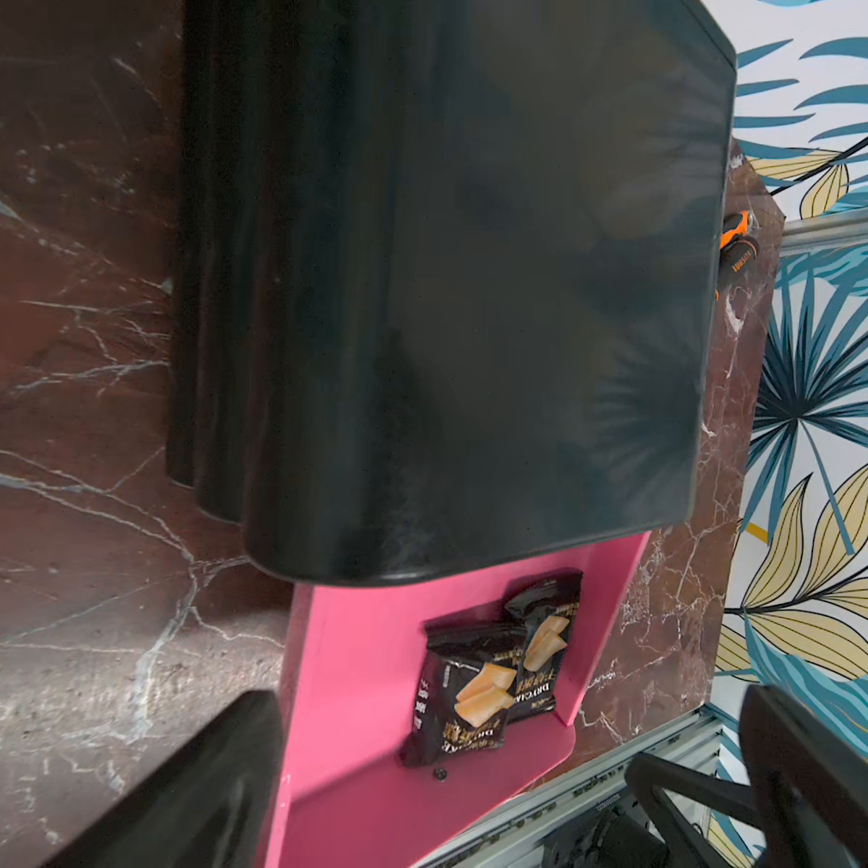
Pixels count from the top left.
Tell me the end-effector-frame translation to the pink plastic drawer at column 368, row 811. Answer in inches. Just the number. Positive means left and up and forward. (2.4, -5.9, 2.3)
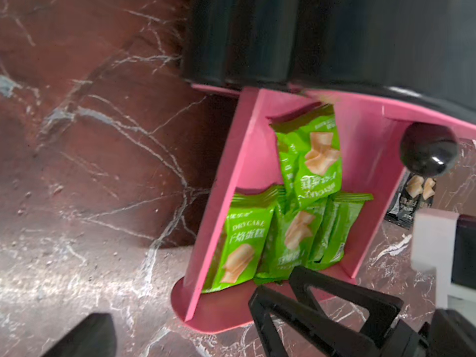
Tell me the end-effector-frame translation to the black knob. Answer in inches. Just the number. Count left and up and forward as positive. (-3.4, 0.1, 3.8)
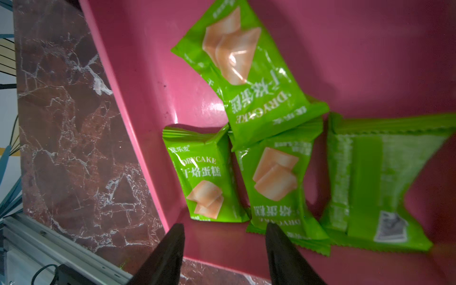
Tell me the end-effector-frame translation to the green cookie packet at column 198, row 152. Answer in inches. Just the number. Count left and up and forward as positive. (0.7, 1.3, 1.2)
